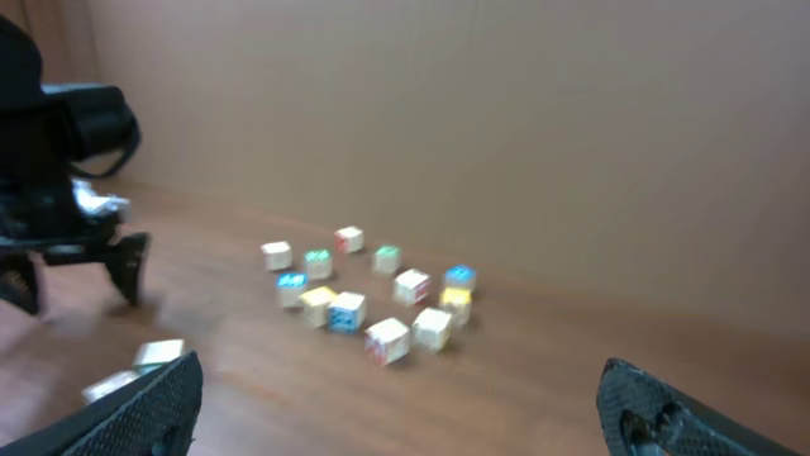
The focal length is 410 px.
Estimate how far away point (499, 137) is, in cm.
58.5
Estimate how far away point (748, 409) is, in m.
0.381
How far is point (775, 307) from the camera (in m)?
0.507
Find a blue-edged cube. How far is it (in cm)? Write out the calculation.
Pixel: (291, 284)
Edge pixels: (292, 272), (292, 307)
Size in the image = 307 - 272 = 35 px
Physical size ≈ 4.1 cm
Distance = focal length · physical size / size in the image = 410 · 4.1 / 35 = 48.0 cm
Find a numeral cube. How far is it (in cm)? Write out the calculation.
Pixel: (386, 335)
Edge pixels: (366, 341), (409, 341)
Size in the image = 409 - 366 = 43 px
Physical size ≈ 4.3 cm
Distance = focal length · physical size / size in the image = 410 · 4.3 / 43 = 41.0 cm
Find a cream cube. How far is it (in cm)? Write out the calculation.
Pixel: (411, 283)
Edge pixels: (394, 286), (428, 286)
Size in the image = 428 - 394 = 34 px
Physical size ≈ 4.4 cm
Distance = focal length · physical size / size in the image = 410 · 4.4 / 34 = 53.1 cm
